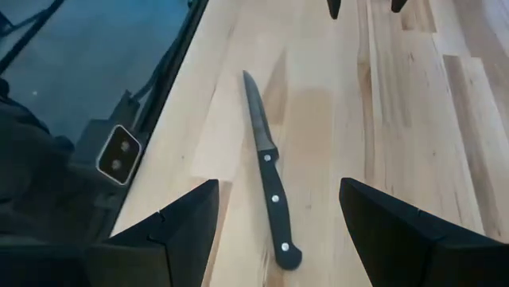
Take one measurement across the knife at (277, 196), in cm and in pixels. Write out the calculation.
Physical size ≈ 17.9 cm
Edge pixels: (259, 94), (291, 270)
Size in pixels = sqrt((291 - 259)^2 + (270 - 94)^2) = 179 px
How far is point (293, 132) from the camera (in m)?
0.27
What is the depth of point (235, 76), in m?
0.31
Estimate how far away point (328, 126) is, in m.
0.27
